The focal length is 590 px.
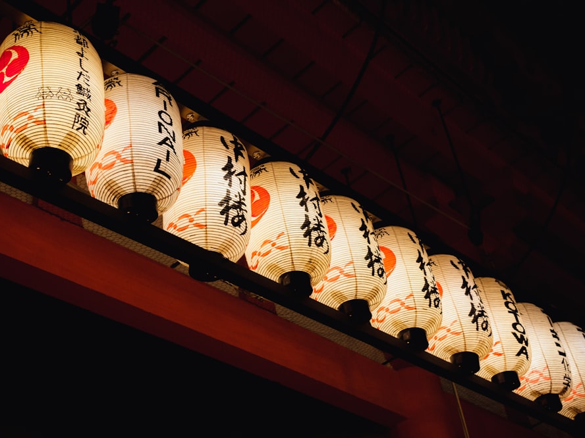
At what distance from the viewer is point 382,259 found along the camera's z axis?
10.5 feet

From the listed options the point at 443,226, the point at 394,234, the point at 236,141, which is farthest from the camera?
the point at 443,226

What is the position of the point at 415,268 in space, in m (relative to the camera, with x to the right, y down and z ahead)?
(0.70, 0.28, 3.35)

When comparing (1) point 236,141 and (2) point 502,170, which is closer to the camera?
(1) point 236,141

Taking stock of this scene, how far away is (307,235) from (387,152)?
271 cm

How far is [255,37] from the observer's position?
444 cm

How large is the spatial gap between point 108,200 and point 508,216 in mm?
4050

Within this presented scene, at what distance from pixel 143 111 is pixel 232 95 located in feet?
6.91

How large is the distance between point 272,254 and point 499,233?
355 centimetres

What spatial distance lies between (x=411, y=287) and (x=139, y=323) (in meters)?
1.78

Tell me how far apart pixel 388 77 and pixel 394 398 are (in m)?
2.65

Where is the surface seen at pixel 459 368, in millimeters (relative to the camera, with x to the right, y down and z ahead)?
(933, 837, 3292)

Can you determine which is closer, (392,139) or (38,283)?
(38,283)

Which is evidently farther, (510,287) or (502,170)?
(502,170)

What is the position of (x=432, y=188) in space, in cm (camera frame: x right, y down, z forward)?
(130, -28, 547)

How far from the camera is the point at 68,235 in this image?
3.67m

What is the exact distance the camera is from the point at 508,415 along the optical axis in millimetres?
6497

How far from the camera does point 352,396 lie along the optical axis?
185 inches

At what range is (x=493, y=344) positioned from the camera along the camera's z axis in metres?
3.53

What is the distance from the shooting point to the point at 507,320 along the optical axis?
373 cm

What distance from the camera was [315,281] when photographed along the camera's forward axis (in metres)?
2.83

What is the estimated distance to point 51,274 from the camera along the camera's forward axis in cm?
343

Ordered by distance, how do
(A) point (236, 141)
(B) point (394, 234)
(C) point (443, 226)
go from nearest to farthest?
(A) point (236, 141) < (B) point (394, 234) < (C) point (443, 226)
